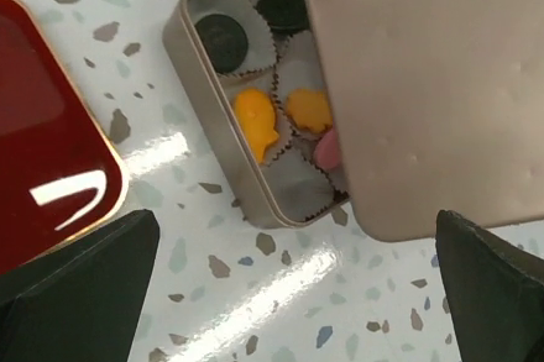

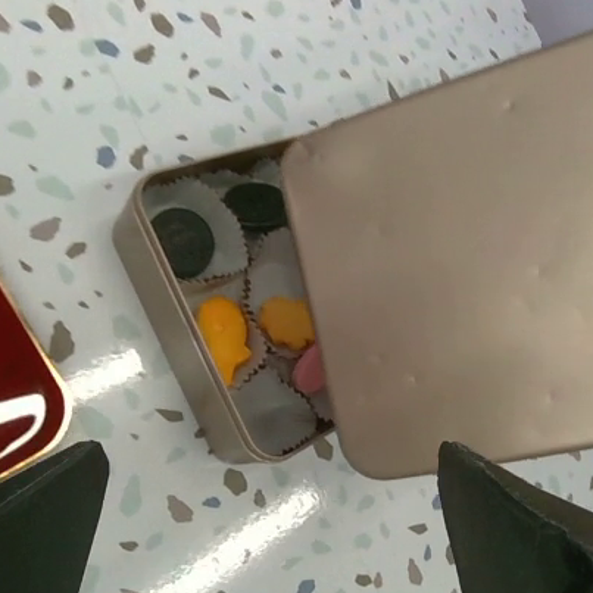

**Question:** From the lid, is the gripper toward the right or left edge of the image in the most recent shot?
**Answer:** left

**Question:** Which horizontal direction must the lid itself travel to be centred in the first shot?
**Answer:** left

